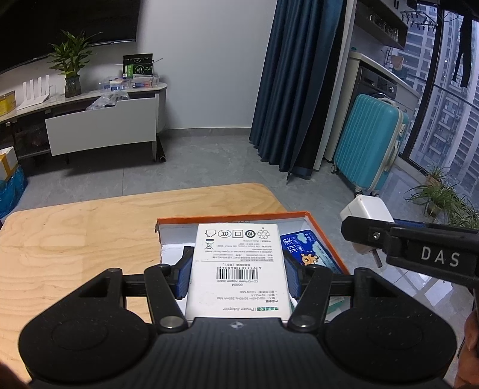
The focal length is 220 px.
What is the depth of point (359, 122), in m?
1.139
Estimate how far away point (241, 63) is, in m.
1.309
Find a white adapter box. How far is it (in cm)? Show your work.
Location: (238, 273)
Edge pixels: (191, 272), (285, 272)
Apparent size = 285 - 191 = 94 px
Physical size: about 5.4 cm
Depth = focal length * physical size / apparent size = 220 * 5.4 / 94 = 12.6 cm
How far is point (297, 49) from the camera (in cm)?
96.4
